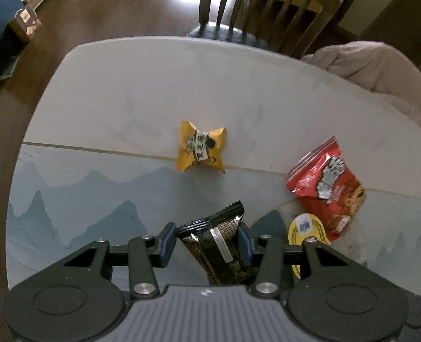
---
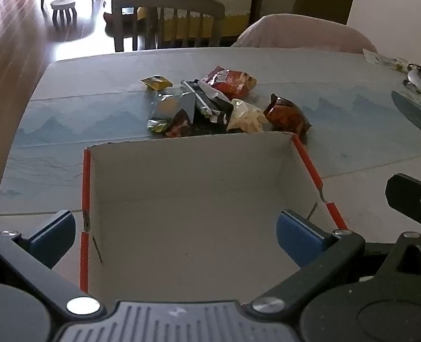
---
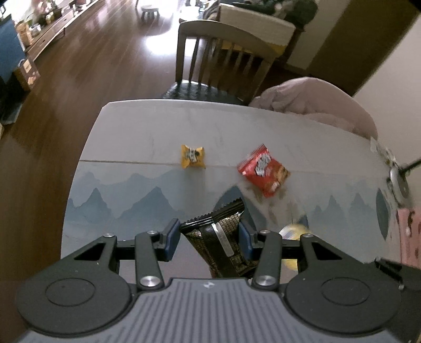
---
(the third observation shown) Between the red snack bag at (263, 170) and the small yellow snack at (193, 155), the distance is 15.8 centimeters.
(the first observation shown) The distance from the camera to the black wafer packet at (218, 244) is 14.0 centimeters.
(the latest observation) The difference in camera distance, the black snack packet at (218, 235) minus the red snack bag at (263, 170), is -28.5 centimeters.
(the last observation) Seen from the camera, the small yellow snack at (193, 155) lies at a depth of 41.3 centimeters.
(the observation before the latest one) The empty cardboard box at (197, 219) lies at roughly 43.7 centimeters from the camera.
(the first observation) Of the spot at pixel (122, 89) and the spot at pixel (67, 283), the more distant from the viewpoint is the spot at pixel (122, 89).
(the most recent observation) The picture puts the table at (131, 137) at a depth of 42.9 centimeters.
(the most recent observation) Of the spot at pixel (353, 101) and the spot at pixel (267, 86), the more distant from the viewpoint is the spot at pixel (267, 86).
